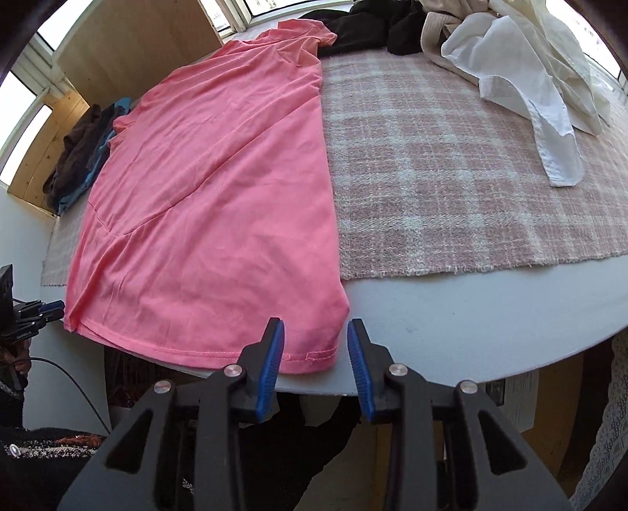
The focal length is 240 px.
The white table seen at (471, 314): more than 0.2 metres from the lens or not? no
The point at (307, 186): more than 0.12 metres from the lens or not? yes
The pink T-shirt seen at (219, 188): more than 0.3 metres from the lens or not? no
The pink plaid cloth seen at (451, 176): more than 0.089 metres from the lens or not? yes
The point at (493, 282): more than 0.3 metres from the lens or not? no
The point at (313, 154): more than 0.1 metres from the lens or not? yes
